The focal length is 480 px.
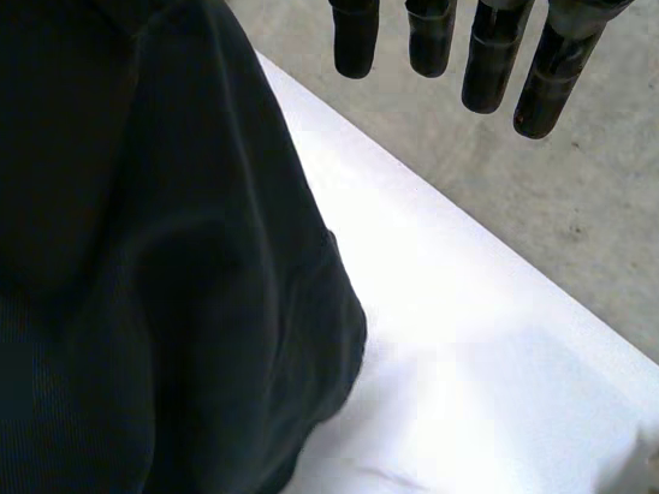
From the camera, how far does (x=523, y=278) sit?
2.039ft

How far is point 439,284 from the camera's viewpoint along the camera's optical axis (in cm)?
47.6

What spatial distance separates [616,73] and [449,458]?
545mm

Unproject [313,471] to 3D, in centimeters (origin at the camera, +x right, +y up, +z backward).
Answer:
(-0.8, -11.4, -24.1)

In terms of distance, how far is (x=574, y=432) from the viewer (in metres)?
0.383

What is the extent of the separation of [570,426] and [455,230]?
0.302 m

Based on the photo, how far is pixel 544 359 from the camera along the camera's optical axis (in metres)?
0.458

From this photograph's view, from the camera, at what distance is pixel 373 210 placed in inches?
21.40

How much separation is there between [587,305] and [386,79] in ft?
1.510

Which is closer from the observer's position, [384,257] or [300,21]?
[384,257]

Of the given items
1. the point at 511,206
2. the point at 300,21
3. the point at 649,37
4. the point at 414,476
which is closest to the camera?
the point at 414,476

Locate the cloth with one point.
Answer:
(113,260)

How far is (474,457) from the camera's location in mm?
304

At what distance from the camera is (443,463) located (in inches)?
11.29

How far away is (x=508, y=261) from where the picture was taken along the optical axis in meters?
0.642

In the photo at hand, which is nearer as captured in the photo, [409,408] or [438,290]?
[409,408]

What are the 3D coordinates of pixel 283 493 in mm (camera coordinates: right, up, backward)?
(-22, -117, -225)

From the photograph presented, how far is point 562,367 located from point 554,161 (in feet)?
1.021
